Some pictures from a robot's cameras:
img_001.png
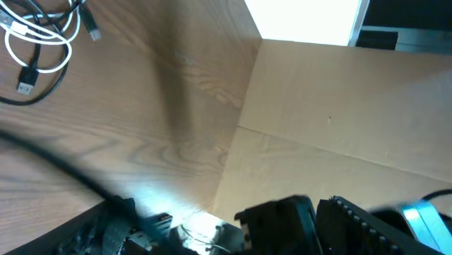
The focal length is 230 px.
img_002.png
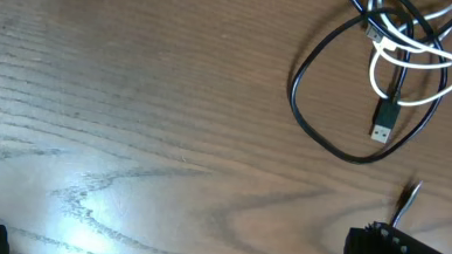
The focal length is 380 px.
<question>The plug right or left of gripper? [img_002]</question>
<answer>right</answer>
